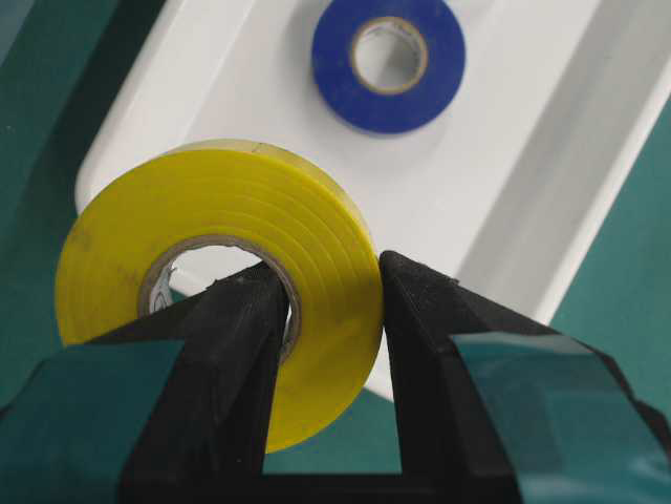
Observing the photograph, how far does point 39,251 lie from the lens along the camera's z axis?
13.50 inches

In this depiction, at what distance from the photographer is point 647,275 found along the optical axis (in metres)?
0.35

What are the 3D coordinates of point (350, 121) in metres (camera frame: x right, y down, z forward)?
(0.013, -0.061, 0.326)

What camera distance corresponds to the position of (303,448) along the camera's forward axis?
13.81 inches

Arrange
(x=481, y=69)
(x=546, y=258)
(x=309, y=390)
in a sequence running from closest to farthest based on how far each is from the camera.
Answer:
(x=309, y=390) → (x=546, y=258) → (x=481, y=69)

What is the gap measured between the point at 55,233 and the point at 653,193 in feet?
1.03

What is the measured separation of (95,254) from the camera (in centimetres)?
12.5

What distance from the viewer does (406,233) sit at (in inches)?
13.69

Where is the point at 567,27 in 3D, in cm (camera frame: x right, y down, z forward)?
(12.6, -11.3, 34.4)

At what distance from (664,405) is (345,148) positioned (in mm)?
270

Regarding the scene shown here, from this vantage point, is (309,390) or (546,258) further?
(546,258)

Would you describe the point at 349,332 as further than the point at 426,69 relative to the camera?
No

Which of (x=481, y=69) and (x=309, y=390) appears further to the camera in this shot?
(x=481, y=69)

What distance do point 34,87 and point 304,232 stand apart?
27.2cm

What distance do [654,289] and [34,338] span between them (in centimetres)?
33.1

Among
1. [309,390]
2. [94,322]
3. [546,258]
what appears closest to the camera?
[94,322]

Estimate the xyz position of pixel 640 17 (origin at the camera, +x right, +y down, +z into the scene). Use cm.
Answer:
(16.0, -11.7, 33.7)

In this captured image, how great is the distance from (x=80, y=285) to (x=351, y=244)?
0.05 metres

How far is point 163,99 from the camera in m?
0.32

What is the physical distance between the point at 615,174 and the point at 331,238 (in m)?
0.23

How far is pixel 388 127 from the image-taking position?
12.80 inches

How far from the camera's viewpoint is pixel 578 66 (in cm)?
34.5

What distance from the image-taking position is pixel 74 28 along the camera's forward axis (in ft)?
1.11
